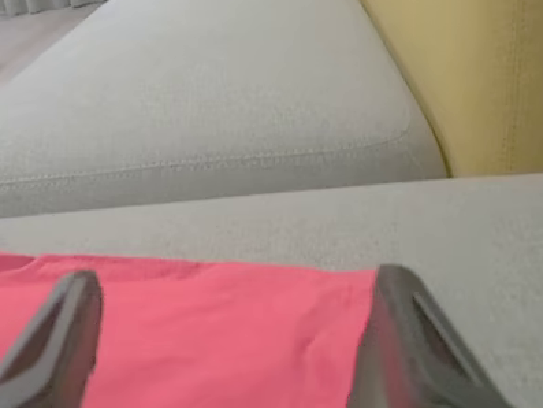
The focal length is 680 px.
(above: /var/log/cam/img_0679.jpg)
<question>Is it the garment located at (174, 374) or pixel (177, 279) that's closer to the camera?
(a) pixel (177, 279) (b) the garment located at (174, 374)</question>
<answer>b</answer>
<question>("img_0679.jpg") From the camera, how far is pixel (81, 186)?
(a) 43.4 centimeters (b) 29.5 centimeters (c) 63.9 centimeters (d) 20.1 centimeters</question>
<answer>c</answer>
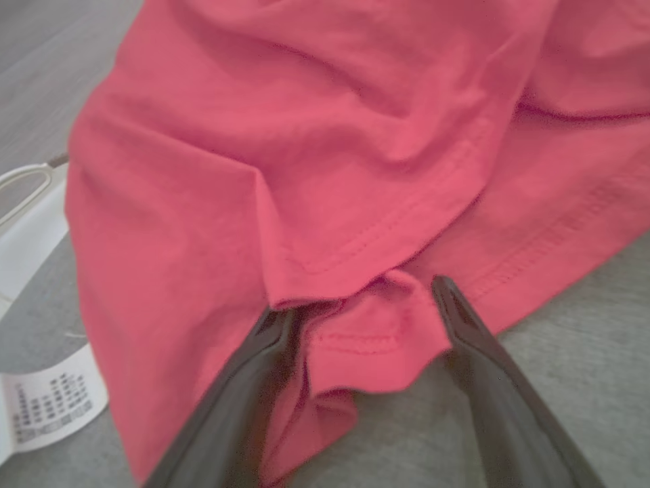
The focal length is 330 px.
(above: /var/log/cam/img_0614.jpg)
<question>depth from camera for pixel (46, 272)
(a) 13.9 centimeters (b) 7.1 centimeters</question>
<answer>a</answer>
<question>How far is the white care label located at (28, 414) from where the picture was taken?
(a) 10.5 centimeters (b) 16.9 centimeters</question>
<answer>a</answer>
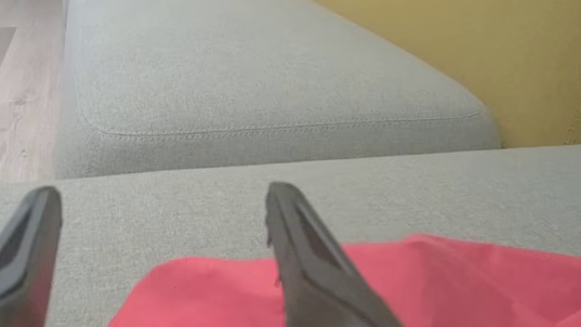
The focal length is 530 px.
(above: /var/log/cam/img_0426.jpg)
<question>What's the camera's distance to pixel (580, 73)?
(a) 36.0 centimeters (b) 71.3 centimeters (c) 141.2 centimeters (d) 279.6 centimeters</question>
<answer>b</answer>
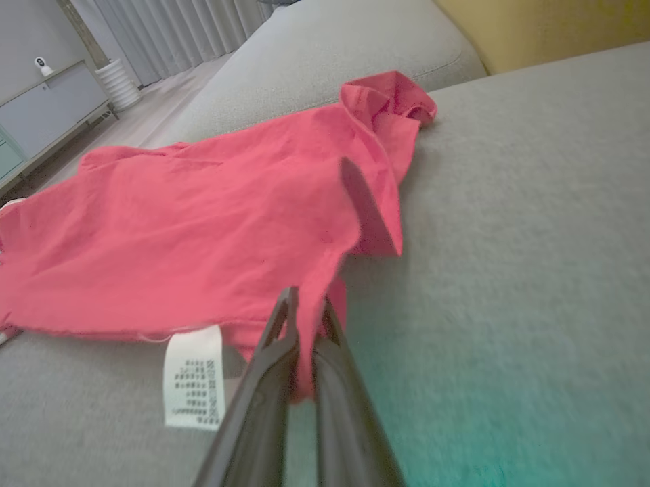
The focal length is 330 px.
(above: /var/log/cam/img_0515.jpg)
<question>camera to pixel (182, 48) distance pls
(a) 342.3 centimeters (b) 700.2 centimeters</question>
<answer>a</answer>
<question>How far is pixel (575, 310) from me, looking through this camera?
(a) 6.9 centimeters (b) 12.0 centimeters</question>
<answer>b</answer>
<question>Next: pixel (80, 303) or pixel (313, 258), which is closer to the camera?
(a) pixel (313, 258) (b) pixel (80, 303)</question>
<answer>a</answer>
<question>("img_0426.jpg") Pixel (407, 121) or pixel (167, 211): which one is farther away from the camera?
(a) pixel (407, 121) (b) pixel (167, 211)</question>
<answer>a</answer>
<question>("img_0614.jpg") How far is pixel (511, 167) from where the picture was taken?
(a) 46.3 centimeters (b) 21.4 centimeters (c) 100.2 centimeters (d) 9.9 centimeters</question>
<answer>d</answer>
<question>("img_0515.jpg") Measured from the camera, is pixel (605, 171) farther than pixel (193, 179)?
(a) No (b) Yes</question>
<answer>a</answer>
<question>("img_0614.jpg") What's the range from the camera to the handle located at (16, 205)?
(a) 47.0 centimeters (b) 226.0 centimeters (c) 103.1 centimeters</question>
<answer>a</answer>
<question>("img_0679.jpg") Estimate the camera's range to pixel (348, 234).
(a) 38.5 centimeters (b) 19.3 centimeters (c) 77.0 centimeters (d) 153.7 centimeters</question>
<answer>a</answer>
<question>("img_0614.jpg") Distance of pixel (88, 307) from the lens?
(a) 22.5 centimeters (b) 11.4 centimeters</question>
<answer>b</answer>
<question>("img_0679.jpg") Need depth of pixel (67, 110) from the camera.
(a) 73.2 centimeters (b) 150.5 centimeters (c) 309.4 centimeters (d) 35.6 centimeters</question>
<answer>a</answer>
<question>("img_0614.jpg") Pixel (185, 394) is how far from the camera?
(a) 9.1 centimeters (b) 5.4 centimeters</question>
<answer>a</answer>
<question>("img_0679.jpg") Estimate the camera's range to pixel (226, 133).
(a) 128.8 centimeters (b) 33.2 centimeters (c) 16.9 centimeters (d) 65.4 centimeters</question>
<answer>d</answer>
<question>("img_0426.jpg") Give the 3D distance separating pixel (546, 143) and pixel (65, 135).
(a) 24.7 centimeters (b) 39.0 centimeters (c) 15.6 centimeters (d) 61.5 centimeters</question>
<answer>d</answer>
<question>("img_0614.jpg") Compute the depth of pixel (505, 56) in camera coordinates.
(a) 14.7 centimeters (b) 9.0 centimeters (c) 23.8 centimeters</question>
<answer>b</answer>
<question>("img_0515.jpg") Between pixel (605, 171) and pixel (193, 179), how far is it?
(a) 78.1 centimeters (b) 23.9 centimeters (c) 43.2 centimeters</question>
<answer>b</answer>
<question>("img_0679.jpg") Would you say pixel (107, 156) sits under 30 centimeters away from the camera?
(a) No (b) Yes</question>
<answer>a</answer>
